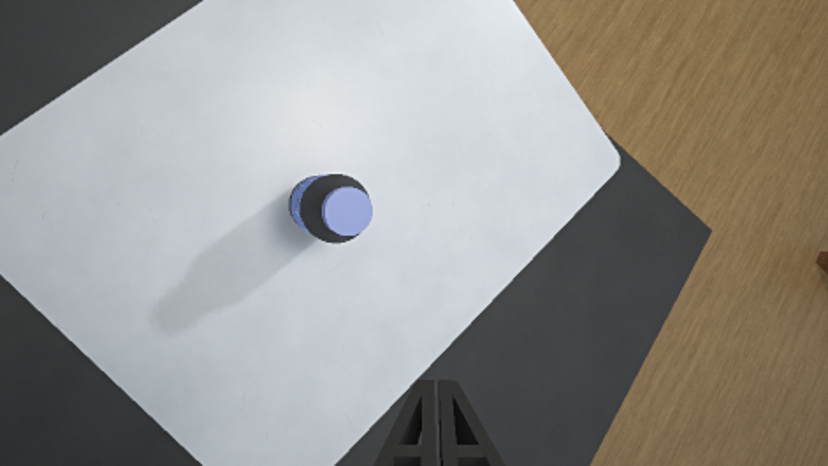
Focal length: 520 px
State the lateral offset of the bottle with respect to the gripper tips. (Unit: cm) Return JSON. Count right as positive.
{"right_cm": -5.7}
Determine if the end effector, advanced 50 centimeters along its pointing direction, would still be short of the bottle. Return JSON.
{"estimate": false}
Estimate the left/right move needed to align the gripper with the point at [537, 81]. (Unit: cm) Return JSON. Count right as positive.
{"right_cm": 10.9}
